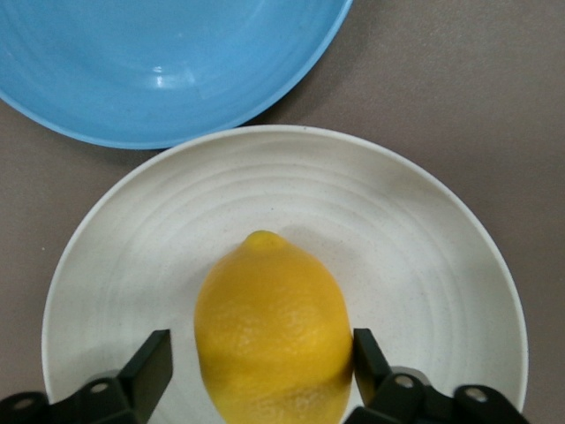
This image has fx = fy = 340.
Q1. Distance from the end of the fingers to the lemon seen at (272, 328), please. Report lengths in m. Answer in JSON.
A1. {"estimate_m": 0.048}

